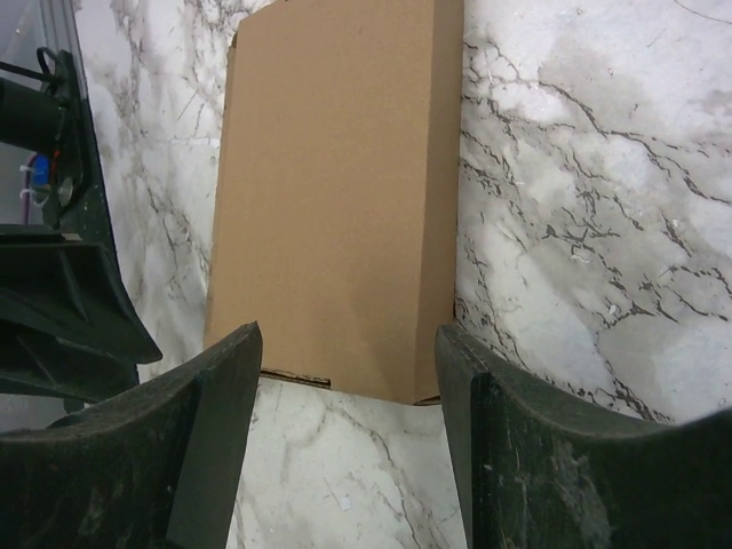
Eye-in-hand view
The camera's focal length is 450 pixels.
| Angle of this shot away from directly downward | 37 deg |
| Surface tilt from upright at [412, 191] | 90 deg |
